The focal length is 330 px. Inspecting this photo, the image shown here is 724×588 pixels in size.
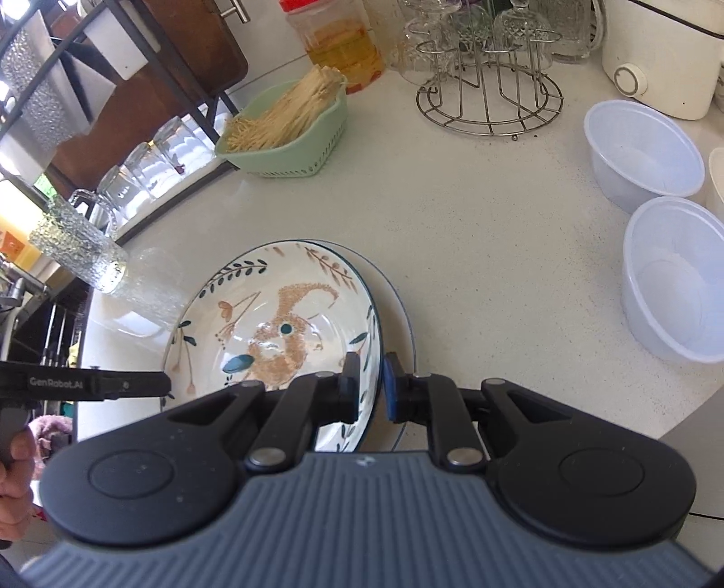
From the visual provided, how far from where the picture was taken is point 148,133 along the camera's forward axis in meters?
0.385

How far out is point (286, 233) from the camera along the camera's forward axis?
0.313 metres

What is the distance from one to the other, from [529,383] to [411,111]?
1.008 feet

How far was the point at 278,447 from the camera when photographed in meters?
0.058

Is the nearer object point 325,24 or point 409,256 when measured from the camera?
point 409,256

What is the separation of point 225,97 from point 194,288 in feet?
1.086

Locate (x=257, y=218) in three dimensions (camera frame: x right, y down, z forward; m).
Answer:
(-0.115, -0.063, 0.338)

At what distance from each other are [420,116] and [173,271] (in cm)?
33.3

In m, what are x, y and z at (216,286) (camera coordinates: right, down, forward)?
(-0.108, 0.006, 0.224)

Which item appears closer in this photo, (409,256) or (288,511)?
(288,511)

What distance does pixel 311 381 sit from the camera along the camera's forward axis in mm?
94

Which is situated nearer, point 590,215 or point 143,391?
point 143,391

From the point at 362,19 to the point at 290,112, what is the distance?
0.656 ft

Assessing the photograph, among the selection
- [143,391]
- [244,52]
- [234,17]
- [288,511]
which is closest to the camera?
[288,511]

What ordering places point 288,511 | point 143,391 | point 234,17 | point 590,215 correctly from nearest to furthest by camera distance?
point 288,511 → point 143,391 → point 590,215 → point 234,17

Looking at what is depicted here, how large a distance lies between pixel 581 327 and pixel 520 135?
0.196 m

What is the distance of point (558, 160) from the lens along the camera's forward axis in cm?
25.7

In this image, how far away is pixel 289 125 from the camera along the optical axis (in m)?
0.304

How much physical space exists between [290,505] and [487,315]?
7.81 inches

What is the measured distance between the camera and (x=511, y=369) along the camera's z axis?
195 mm

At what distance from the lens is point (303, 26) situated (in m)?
0.330

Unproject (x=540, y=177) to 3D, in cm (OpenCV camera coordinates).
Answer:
(15.1, -8.8, 25.5)

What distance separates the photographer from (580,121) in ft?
0.888
